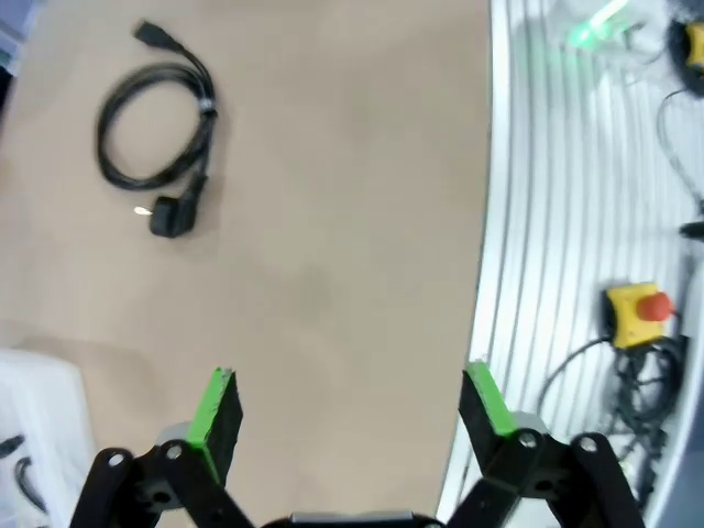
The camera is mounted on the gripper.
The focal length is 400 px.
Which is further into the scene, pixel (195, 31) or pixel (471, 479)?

pixel (471, 479)

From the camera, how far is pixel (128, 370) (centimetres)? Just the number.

35.5

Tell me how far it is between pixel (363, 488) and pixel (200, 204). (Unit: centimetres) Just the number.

31.5

